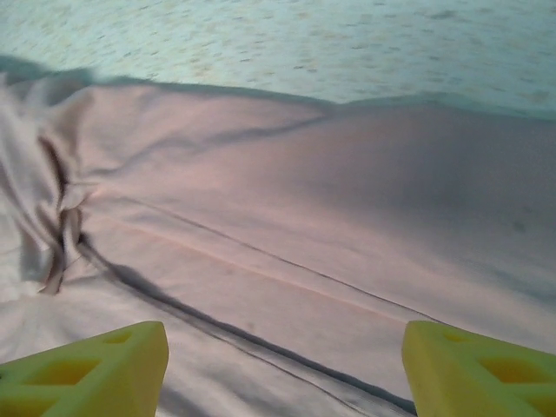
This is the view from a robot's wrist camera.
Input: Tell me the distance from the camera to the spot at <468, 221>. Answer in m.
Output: 0.156
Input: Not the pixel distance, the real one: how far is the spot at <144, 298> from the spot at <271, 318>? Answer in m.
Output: 0.087
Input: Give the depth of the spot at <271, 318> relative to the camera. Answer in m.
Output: 0.187
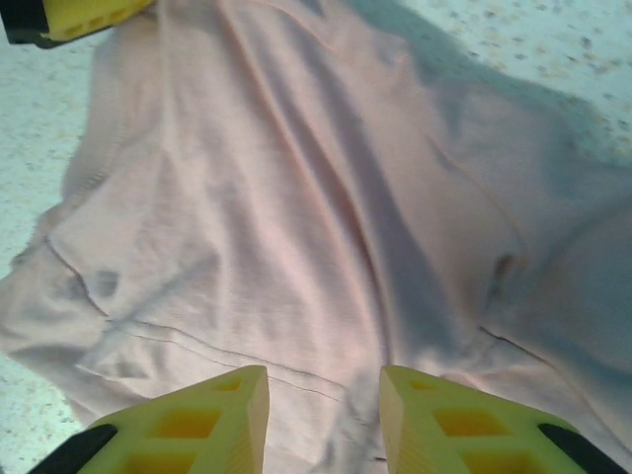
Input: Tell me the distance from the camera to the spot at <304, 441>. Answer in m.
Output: 0.164
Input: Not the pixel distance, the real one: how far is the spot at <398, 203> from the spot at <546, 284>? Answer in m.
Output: 0.057
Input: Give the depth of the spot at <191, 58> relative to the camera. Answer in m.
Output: 0.185
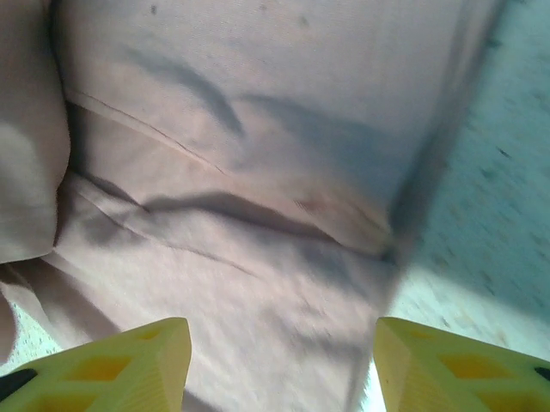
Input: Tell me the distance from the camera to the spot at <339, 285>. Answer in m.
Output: 0.128
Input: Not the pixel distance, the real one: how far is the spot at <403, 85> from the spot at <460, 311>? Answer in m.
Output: 0.078
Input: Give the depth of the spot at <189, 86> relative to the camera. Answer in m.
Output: 0.159
